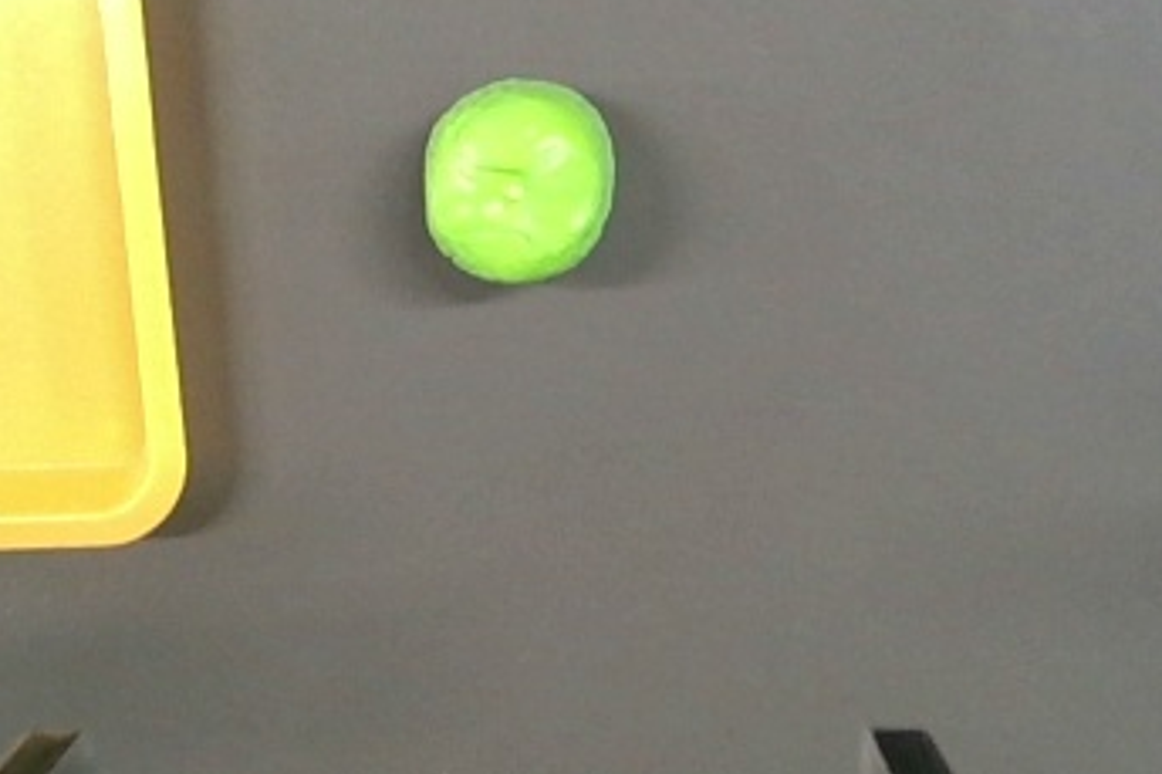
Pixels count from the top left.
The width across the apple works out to 2.6 in.
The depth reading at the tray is 19.4 in.
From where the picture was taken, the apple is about 17.5 in away.
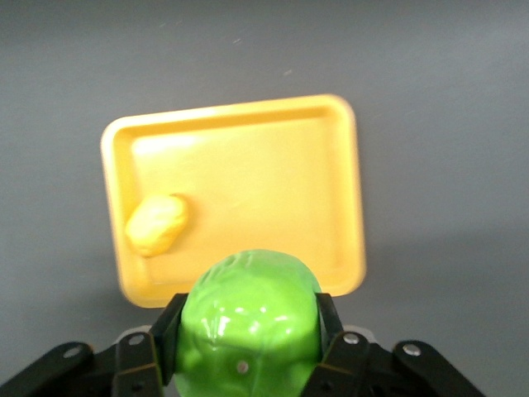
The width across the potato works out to 3.7 in.
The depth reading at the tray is 17.6 in.
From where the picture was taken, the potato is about 16.4 in away.
